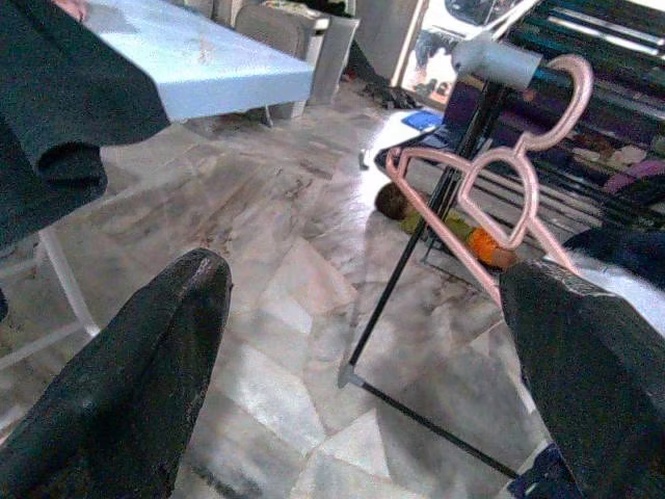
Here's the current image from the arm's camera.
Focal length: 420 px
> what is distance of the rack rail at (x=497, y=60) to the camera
Depth: 29.5 cm.
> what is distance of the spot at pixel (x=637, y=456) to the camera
Depth: 6.1 cm.
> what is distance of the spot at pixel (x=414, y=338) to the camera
Depth: 108.0 cm.
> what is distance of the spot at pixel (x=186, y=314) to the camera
Depth: 7.4 cm.
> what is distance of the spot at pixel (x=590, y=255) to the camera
Depth: 40.7 cm.
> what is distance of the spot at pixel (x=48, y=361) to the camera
Depth: 80.5 cm.
